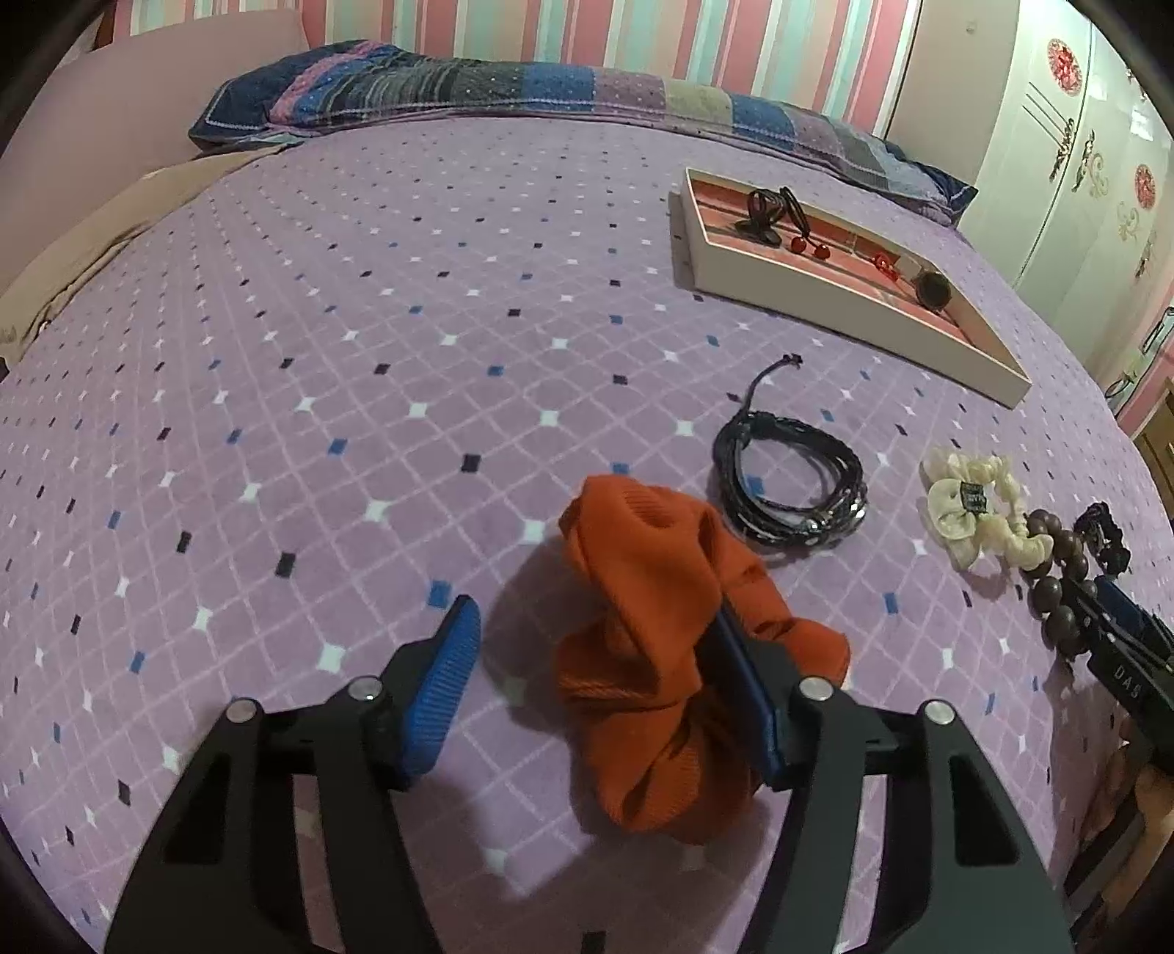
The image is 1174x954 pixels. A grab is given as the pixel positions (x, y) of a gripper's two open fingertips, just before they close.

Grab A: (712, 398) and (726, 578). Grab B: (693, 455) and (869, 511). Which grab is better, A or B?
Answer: B

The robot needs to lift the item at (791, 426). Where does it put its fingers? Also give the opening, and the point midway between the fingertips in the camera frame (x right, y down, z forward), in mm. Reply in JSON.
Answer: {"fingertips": [[790, 414], [803, 583]], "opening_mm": 88, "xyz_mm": [82, 2, 164]}

